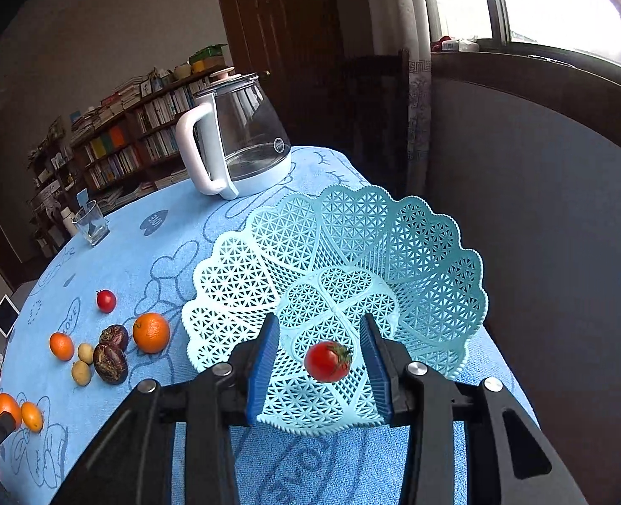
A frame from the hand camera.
### Tell me the distance between the lacy blue basket at (425, 254) and the point at (196, 237). I need it in millimeters.
282mm

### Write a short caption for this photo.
A robot gripper reaches toward a tomato in a lacy light-blue basket on a table.

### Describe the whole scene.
A table covered with a patterned blue cloth holds a lacy light-blue basket with a tomato inside, a glass kettle with a white handle, a small clear glass, and a scattering of orange, red, brown and tan produce on the left. Two black gripper fingers with blue inner surfaces extend in from the bottom edge. Behind the table are shelves full of books, dark wooden furniture, and a window with a curtain on the right.

### So how far away from us is the point at (322, 299) in this picture (millimeters)?
216mm

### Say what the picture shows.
The picture shows a black gripper with blue-lined fingers over a light-blue openwork basket holding a red tomato, with a glass kettle and assorted small produce on the table around it.

### Depth of the lacy blue basket at (425, 254) from the viewer (millimeters)?
199mm

